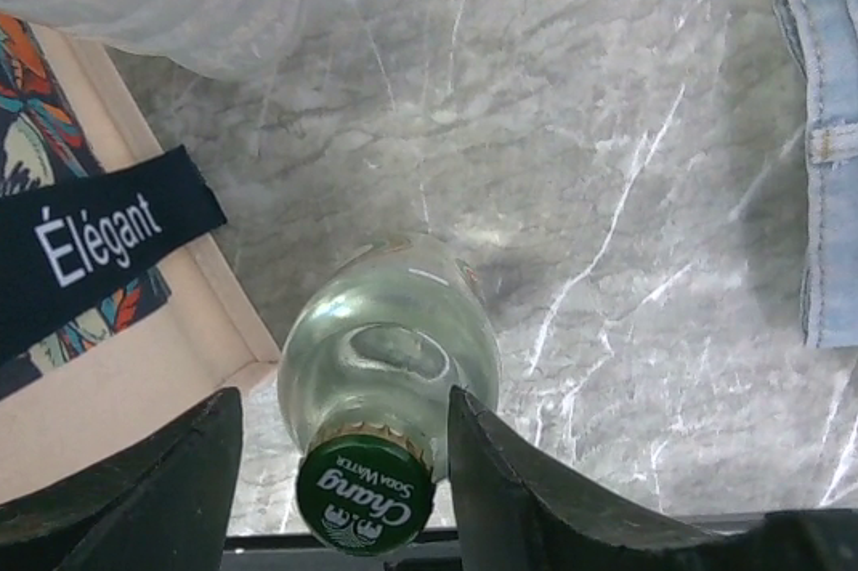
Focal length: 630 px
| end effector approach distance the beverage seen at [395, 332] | 0.019 m |
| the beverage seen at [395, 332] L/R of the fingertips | Right |
